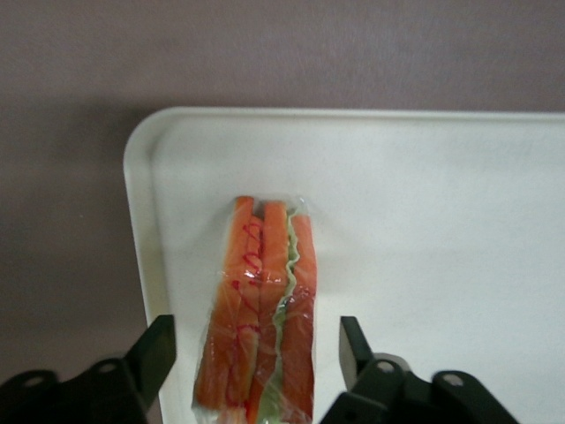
Q: Do I correct left or right to get aligned with the cream tray at (424, 222)?
A: Right, as far as I can tell.
Q: Please estimate the fingertips' distance from the sandwich at (259, 308). (in millimeters) Roughly is fine.
A: It's 22 mm.
Q: tcp to the cream tray at (424, 222) along the approach axis, how far
(in millimeters) Roughly is fine.
A: The cream tray at (424, 222) is 57 mm ahead.
